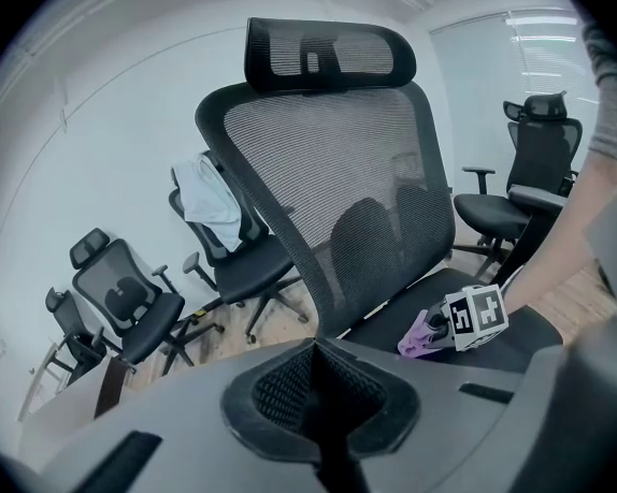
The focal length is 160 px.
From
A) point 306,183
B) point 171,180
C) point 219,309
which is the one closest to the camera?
point 306,183

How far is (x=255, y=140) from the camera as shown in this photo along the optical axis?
0.225 meters

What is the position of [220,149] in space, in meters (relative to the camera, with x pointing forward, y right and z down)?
(0.208, -0.128, -0.143)

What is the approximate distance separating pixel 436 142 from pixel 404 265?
0.335 metres

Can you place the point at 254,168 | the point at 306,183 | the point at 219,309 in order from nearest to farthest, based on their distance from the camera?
the point at 254,168 < the point at 306,183 < the point at 219,309

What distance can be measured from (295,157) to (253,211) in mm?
929

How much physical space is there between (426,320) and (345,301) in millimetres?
191

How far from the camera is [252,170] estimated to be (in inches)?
8.94

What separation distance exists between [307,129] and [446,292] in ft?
1.700

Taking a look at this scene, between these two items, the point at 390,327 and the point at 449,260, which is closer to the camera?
the point at 390,327

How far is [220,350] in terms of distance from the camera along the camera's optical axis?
92.8 centimetres

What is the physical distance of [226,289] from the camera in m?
0.738

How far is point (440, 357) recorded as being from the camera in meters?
0.240

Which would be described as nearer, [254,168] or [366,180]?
[254,168]

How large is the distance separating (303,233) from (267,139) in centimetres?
16.2

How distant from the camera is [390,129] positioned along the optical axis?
284 mm

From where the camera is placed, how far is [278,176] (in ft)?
0.791

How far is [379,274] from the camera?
31.5cm

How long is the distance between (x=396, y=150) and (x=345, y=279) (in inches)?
11.29

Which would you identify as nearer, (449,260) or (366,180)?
(366,180)

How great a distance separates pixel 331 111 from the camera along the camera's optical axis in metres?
0.250

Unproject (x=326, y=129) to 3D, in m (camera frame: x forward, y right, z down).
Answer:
(0.253, 0.029, -0.205)

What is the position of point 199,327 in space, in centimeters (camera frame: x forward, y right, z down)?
(117.9, -96.4, 68.9)
